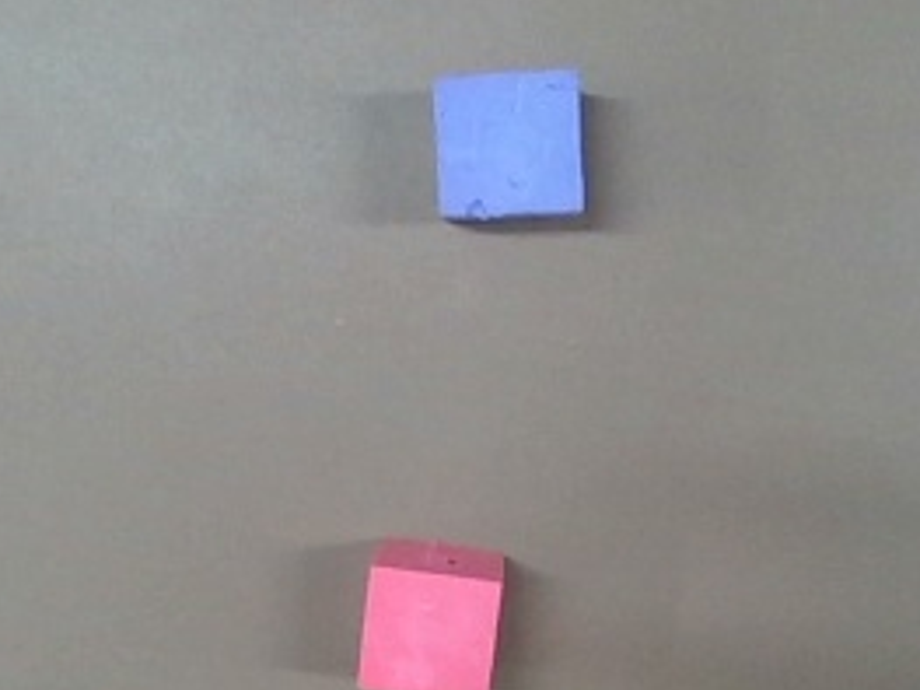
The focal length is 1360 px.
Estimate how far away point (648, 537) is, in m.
0.660
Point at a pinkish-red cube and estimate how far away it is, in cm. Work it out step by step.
Location: (432, 621)
Endpoints: (361, 614), (500, 630)
Span in the image = √((500 − 361)² + (630 − 614)²) = 140 px
Actual span ≈ 6.3 cm
Depth = focal length × actual span / span in the image = 1360 × 6.3 / 140 = 61.2 cm
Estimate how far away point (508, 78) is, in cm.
57.2
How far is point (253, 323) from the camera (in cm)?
65.1
